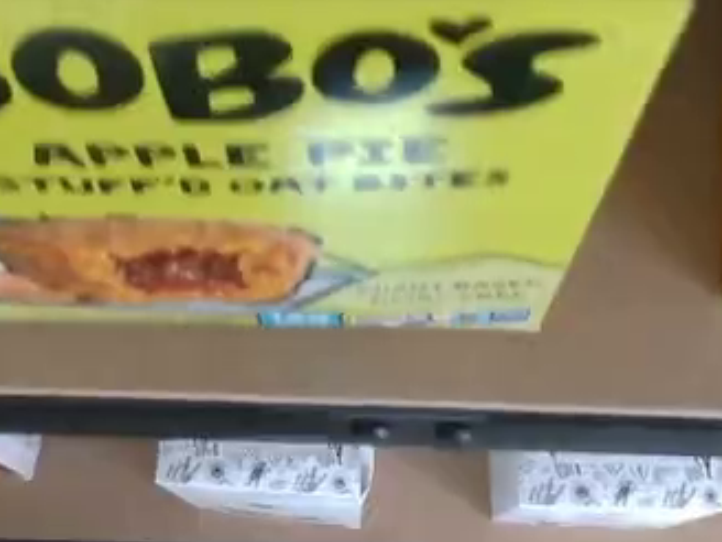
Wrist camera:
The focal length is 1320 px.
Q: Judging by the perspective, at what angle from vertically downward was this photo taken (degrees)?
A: 13°.
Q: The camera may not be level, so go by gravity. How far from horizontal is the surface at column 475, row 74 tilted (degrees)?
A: 83°.
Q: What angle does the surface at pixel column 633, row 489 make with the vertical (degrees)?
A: 82°.
